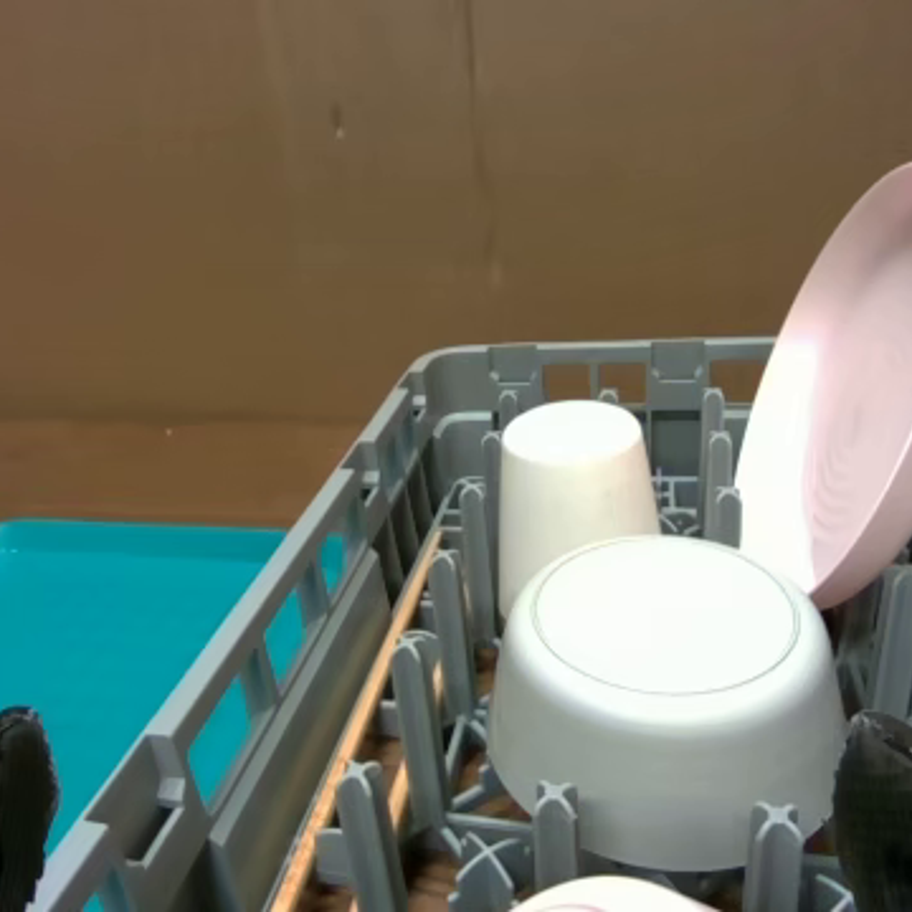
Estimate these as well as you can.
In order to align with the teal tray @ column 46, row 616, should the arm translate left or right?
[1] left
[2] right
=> [1]
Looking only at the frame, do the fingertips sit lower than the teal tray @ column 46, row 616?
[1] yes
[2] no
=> [1]
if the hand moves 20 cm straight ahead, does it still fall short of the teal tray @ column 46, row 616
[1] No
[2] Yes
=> [2]
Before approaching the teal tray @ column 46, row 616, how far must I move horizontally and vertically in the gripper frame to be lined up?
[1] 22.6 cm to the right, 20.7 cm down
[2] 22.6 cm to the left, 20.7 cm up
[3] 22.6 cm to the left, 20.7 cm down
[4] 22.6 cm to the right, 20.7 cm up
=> [3]
